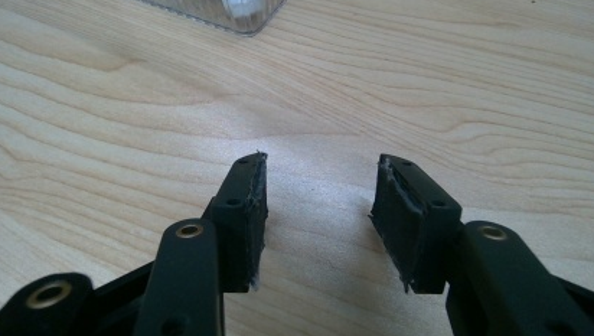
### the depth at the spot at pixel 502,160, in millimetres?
122 mm

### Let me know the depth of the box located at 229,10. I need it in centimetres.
14.5 cm

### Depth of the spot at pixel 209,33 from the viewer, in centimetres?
15.9 cm

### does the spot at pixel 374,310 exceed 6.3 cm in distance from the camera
yes

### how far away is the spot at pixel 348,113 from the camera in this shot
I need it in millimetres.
134 mm

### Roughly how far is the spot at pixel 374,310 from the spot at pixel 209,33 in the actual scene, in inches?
5.7 in

